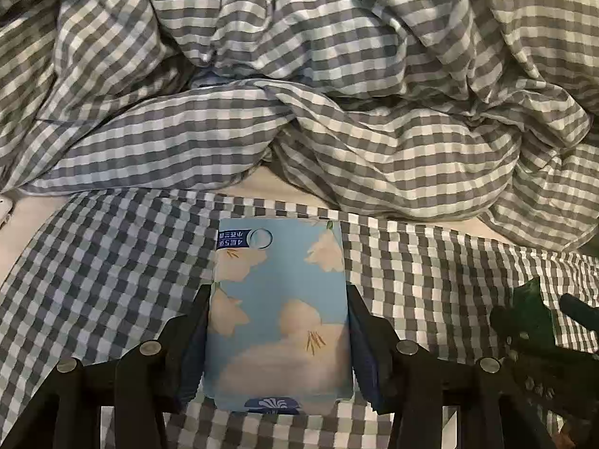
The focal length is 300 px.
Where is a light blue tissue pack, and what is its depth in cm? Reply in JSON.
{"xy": [278, 331], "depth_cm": 9.5}
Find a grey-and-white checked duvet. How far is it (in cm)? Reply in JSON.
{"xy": [408, 61], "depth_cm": 19.2}
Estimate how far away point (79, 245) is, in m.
0.211
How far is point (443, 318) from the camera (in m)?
0.199
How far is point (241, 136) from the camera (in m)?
0.236
